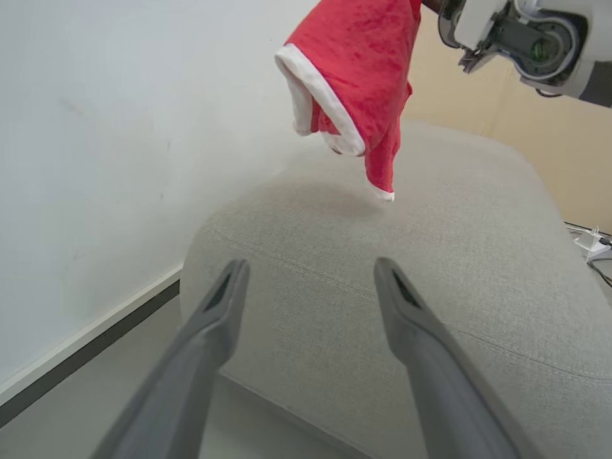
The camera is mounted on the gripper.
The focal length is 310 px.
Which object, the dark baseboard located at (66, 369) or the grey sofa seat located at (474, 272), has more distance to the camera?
Looks like the dark baseboard.
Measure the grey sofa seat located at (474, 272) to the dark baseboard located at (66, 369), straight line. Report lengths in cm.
Roughly 67.1 cm in a straight line.
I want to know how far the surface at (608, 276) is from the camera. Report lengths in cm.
123.3 cm.
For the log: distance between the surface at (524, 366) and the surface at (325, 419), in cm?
I'd say 24.3 cm.
